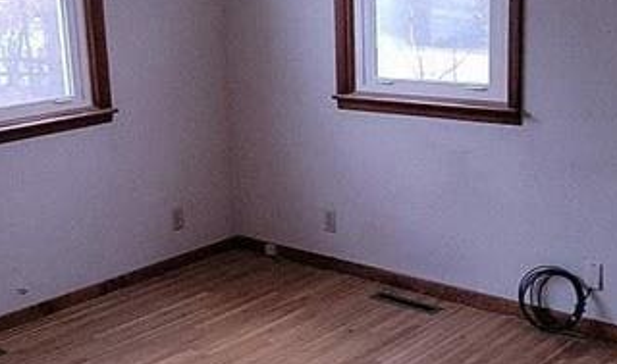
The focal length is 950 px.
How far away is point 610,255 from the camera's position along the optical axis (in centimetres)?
380

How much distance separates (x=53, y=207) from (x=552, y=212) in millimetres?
2188

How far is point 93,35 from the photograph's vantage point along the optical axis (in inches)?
171

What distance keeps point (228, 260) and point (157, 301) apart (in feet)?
2.15

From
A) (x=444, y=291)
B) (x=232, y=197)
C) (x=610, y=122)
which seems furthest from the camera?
(x=232, y=197)

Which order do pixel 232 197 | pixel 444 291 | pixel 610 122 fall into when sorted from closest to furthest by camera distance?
pixel 610 122, pixel 444 291, pixel 232 197

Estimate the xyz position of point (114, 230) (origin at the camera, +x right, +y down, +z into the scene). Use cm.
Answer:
(-94, 23, 459)

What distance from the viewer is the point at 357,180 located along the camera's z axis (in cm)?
460

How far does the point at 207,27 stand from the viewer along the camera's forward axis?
489 cm

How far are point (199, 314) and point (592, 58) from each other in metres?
1.99

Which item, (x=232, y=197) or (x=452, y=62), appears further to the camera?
(x=232, y=197)

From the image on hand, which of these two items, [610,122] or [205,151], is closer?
[610,122]

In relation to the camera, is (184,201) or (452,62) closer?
(452,62)

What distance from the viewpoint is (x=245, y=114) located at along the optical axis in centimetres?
500

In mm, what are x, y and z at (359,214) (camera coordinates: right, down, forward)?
(246, 159, 4628)

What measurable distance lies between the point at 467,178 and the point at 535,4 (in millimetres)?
801

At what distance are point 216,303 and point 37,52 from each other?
4.58ft

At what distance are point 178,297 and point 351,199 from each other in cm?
96

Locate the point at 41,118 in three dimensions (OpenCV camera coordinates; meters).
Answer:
(-1.19, -0.28, 4.20)

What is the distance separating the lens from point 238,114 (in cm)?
504

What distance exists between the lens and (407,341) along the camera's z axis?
153 inches

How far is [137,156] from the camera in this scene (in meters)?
4.64

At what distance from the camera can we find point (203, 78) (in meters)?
4.92
